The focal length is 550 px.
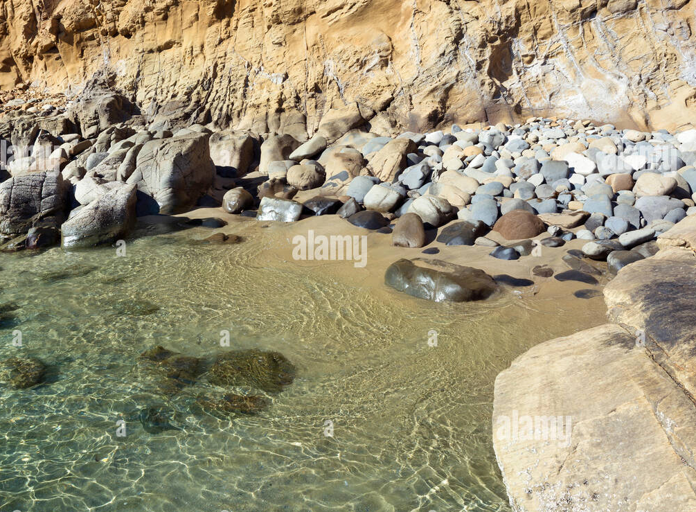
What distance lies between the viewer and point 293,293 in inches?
285

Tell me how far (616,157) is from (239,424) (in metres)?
8.27

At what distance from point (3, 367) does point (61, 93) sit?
16.6 meters

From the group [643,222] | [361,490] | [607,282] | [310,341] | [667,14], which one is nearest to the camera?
[361,490]

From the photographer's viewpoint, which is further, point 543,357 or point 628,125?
point 628,125

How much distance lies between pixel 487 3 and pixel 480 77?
5.40 ft

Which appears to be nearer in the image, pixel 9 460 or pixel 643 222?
pixel 9 460

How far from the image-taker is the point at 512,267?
7.63 m

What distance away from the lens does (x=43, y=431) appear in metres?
4.32

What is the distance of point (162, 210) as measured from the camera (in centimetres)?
1122

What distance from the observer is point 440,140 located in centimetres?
1227

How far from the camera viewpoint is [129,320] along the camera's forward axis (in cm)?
642

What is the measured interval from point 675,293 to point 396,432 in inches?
104

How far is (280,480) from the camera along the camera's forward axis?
3849mm

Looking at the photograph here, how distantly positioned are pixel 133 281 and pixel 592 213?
7058 millimetres

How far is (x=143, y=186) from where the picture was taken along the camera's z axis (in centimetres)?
1157

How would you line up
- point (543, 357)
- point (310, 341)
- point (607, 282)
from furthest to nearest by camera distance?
point (607, 282) → point (310, 341) → point (543, 357)

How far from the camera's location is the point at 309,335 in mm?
6024

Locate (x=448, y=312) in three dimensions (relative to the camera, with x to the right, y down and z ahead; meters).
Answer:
(1.18, 0.67, 6.49)

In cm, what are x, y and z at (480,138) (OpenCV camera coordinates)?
(278, -247, 1176)

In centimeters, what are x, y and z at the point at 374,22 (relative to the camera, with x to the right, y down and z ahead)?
(64, -578, 1389)

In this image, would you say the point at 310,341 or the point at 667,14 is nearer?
the point at 310,341

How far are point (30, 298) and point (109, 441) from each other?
3.82 m
